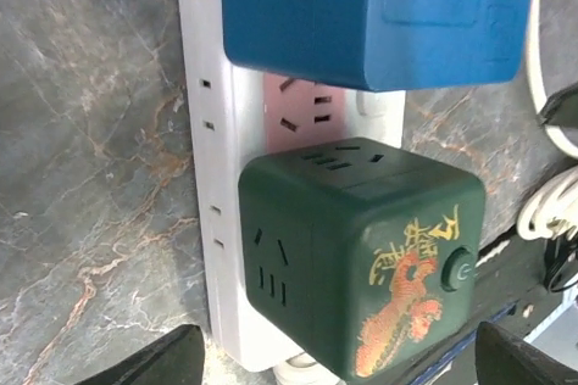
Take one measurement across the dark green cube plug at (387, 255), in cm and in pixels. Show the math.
True size ≈ 7.5 cm
Edge pixels: (245, 267), (477, 249)
Apparent size = sqrt((477 - 245)^2 + (267 - 249)^2) = 233 px
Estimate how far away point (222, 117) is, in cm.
15.8
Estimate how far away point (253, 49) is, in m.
0.136
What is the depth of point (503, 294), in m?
0.390
